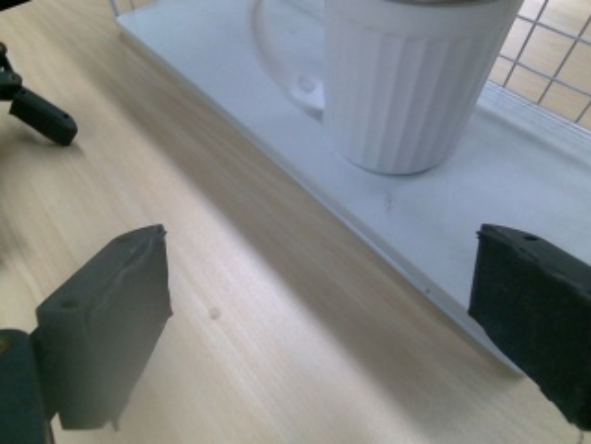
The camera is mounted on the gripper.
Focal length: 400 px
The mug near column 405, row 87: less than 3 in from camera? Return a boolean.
False

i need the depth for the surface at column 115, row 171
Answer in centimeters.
25.9 cm

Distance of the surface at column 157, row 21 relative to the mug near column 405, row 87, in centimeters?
26.2 cm

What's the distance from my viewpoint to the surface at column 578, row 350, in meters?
0.070 m

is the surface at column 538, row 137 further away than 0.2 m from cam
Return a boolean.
True

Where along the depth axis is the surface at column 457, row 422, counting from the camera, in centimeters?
17.1 cm

